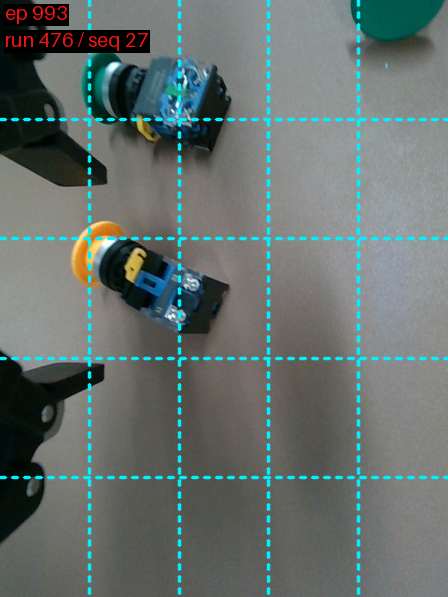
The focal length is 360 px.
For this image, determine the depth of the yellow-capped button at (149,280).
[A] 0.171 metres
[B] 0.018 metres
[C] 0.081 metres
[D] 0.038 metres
[A]
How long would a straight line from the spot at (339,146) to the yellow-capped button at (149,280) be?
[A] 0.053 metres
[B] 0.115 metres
[B]
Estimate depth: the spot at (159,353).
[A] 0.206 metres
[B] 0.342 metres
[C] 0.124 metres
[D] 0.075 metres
[A]
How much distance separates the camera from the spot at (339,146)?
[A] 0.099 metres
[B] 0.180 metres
[B]
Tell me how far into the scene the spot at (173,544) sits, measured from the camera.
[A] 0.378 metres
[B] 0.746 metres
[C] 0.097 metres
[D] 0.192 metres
[D]
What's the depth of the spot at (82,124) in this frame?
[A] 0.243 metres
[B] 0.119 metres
[A]
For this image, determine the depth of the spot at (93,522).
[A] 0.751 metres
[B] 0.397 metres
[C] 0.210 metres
[C]
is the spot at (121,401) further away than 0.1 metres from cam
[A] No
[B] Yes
[B]
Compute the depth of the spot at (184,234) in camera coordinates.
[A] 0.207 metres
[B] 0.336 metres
[A]
